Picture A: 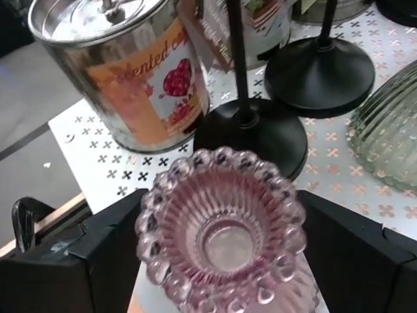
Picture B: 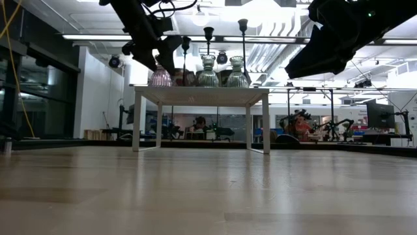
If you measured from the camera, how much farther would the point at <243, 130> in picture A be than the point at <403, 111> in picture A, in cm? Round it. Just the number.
3
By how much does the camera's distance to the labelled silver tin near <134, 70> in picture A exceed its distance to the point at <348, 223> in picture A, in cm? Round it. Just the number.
5
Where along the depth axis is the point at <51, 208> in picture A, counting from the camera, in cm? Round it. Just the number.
38
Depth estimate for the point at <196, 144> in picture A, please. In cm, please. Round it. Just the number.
17
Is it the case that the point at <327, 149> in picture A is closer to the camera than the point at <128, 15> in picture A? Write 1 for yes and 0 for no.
0
